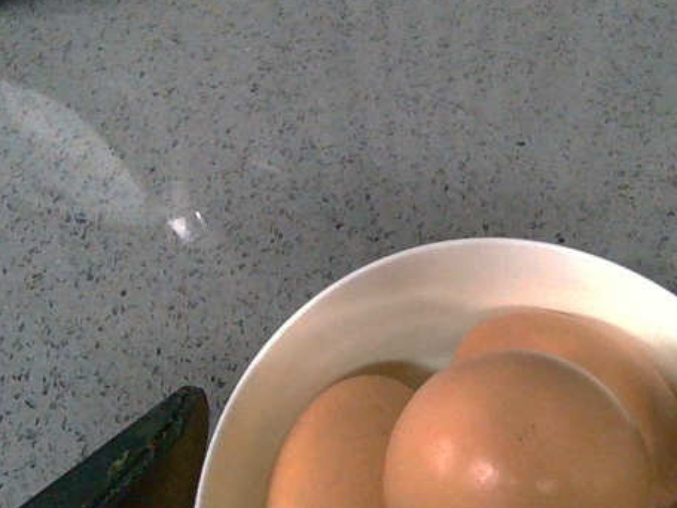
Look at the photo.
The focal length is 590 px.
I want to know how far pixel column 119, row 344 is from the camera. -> 189 mm.
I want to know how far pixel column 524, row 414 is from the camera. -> 77 mm.
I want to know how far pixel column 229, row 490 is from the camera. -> 119 mm.
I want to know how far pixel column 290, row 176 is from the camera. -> 216 mm.
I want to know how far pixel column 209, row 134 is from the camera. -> 233 mm.
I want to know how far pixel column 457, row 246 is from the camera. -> 134 mm.
